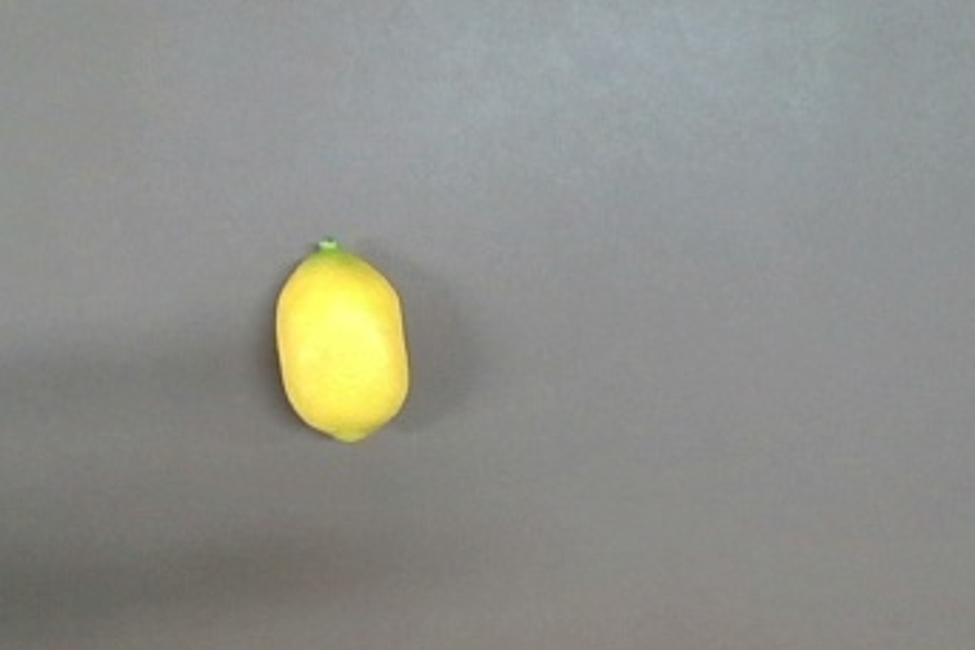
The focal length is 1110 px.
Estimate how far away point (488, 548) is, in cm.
58.0
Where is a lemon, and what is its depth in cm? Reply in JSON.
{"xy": [343, 343], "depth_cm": 49.0}
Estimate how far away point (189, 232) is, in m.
0.532
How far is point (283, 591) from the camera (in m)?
0.581
